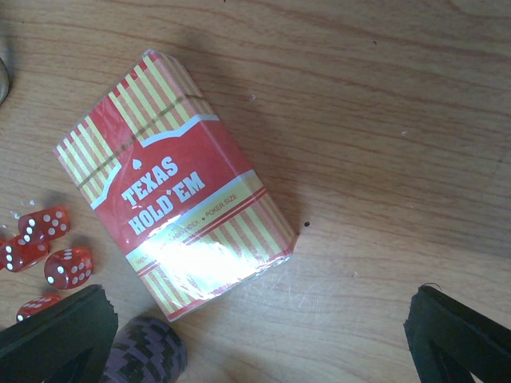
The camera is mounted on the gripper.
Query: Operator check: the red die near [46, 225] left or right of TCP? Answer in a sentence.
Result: Relative to the gripper, the red die near [46, 225] is on the left.
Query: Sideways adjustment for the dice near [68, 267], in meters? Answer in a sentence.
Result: The left/right displacement of the dice near [68, 267] relative to the tool tip is 0.094 meters to the left.
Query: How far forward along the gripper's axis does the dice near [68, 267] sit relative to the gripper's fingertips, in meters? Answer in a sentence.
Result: The forward offset of the dice near [68, 267] from the gripper's fingertips along the tool axis is 0.048 meters.
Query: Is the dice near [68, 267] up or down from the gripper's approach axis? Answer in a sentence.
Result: In the tool frame, the vertical direction toward the dice near [68, 267] is down.
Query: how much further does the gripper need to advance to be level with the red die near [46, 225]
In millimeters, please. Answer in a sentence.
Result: The gripper's remaining advance to be level with the red die near [46, 225] is 57 millimeters.
